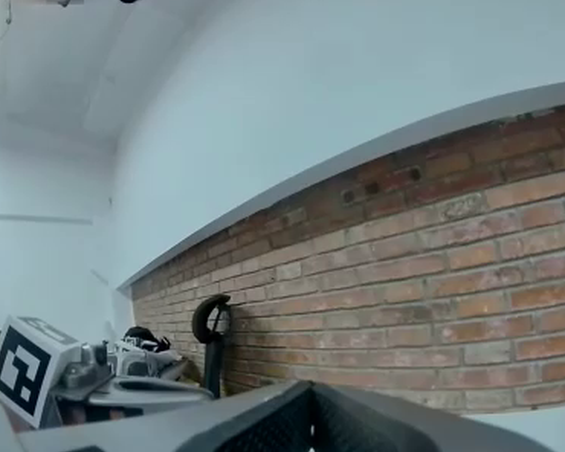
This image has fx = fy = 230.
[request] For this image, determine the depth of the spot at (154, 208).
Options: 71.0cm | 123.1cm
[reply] 123.1cm
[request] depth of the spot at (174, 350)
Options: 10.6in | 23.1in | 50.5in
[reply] 50.5in
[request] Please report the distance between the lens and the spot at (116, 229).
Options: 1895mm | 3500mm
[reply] 1895mm
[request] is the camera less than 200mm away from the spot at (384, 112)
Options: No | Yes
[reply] No
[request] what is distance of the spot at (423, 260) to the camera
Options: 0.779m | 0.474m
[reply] 0.474m
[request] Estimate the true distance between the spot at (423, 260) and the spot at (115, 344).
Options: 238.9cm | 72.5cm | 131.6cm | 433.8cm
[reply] 131.6cm
